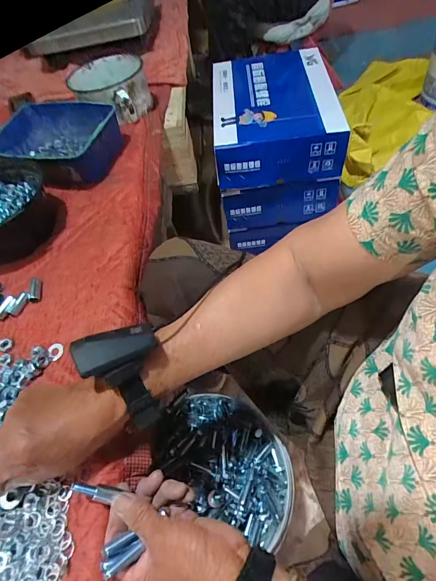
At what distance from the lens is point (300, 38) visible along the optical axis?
146.1 centimetres

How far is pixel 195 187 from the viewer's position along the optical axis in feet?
2.600

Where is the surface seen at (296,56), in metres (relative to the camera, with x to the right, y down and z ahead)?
(0.222, -0.660, 0.957)

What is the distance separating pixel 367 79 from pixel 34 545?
186.4 cm

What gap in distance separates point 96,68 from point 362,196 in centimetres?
65.0

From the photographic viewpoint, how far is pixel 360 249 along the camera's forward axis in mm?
284

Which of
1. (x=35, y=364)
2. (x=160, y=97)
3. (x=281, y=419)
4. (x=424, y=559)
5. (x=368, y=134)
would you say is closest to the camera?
(x=424, y=559)

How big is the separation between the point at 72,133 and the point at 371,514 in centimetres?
72.9

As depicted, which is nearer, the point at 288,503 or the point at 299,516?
the point at 288,503

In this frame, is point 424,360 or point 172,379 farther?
point 172,379

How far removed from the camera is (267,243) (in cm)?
99.9

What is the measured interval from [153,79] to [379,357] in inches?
29.27

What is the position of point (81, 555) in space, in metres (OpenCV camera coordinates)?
(-0.119, 0.232, 0.297)

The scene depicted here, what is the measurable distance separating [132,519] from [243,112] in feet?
2.629

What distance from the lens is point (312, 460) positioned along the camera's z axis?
0.384 meters

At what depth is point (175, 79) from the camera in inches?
31.09

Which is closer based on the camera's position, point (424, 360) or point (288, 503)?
point (424, 360)

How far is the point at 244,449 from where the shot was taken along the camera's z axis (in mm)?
545

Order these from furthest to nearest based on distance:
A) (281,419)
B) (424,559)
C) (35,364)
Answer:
(281,419) → (35,364) → (424,559)

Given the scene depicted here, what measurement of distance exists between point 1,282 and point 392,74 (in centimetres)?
172.6

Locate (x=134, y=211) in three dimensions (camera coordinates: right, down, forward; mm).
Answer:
(-130, -122, 527)

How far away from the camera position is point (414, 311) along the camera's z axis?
262 millimetres

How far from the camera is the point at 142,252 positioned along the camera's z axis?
0.496 meters
